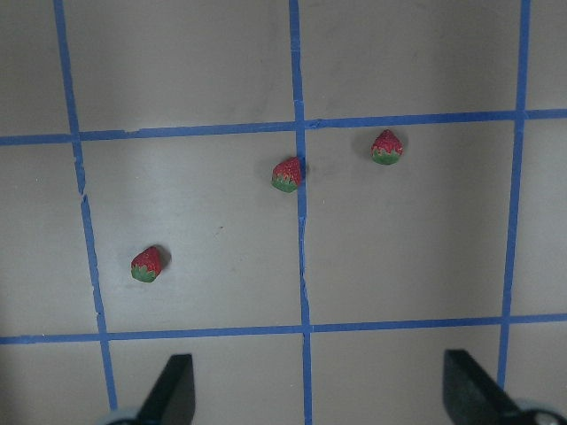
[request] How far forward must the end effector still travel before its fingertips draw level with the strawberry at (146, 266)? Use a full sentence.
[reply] In the gripper's forward direction, the gap from the tips to the strawberry at (146, 266) measures 11.1 in.
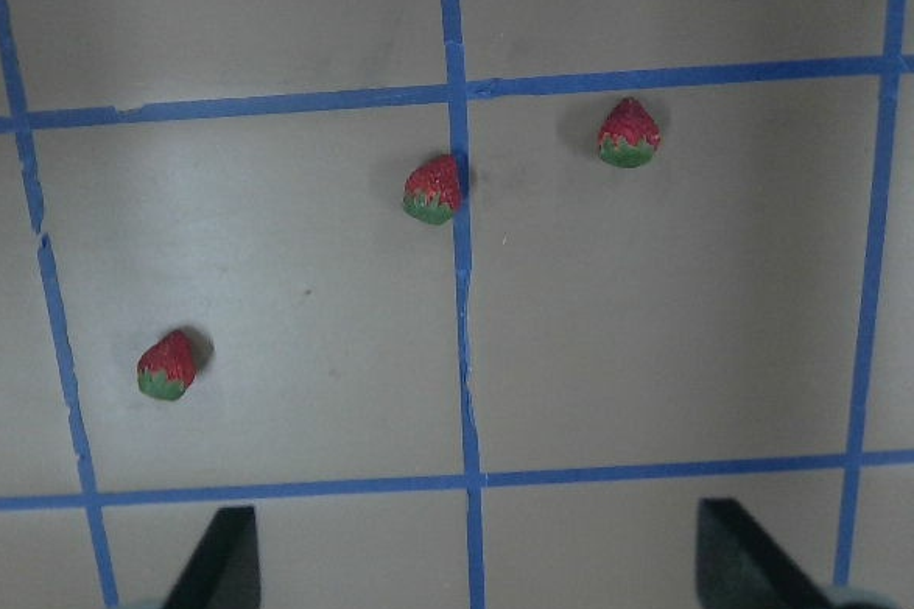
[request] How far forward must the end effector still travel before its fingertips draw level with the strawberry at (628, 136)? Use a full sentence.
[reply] In the gripper's forward direction, the gap from the tips to the strawberry at (628, 136) measures 8.9 in.
